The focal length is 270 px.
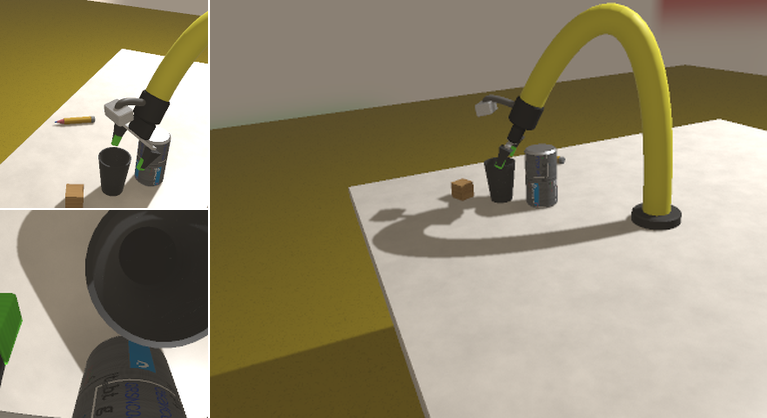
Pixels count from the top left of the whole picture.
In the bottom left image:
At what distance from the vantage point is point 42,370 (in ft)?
0.719

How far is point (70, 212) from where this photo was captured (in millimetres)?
182

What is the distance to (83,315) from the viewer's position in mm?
203

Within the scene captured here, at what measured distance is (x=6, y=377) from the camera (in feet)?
0.734
